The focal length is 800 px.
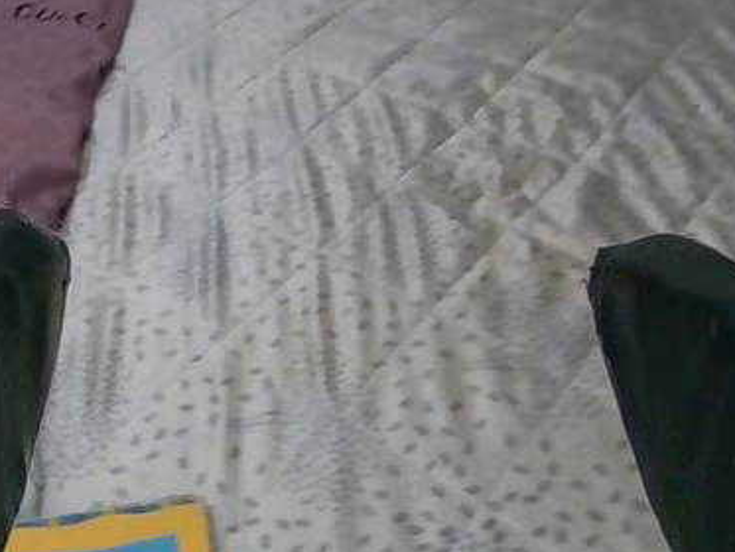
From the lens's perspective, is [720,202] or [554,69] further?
[554,69]

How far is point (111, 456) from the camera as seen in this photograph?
18.04 inches

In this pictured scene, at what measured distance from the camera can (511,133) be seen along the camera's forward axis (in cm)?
65.7

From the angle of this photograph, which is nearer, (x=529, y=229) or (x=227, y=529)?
(x=227, y=529)

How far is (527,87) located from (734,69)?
0.580ft

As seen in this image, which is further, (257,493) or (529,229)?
(529,229)

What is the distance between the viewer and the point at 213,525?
43.3 centimetres

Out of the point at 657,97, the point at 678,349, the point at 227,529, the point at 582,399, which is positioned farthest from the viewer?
the point at 657,97

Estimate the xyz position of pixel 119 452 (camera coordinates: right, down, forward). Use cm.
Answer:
(-14.4, 10.2, 46.0)

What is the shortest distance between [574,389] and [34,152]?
16.68 inches

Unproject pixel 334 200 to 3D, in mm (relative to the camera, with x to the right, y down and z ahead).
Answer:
(-26, -57, 604)

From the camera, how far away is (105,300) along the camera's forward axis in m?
0.535

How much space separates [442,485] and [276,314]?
15.4 cm

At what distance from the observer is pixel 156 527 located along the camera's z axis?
0.418 m

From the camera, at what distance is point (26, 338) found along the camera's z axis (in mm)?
82

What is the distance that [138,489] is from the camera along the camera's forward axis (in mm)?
445

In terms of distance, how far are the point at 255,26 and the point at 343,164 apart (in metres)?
0.231

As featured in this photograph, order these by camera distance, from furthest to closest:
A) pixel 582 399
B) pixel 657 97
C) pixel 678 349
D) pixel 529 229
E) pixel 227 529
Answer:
pixel 657 97 → pixel 529 229 → pixel 582 399 → pixel 227 529 → pixel 678 349

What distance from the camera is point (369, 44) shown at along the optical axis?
74.8 cm

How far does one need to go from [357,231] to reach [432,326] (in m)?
0.098

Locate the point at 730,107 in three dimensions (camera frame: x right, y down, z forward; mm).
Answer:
(291, -137, 681)

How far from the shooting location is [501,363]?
507 mm

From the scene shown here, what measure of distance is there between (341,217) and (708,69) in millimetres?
359
